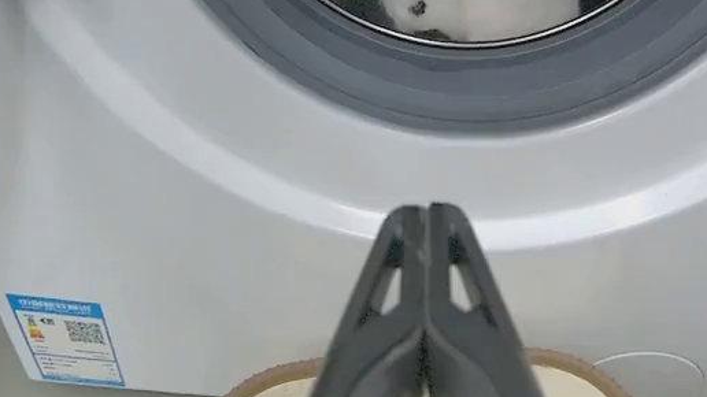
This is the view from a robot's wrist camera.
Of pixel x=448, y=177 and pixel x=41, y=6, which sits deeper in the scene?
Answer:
Pixel x=448, y=177
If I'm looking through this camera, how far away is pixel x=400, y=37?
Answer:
458 millimeters
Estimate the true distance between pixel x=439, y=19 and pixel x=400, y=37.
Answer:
61 millimeters
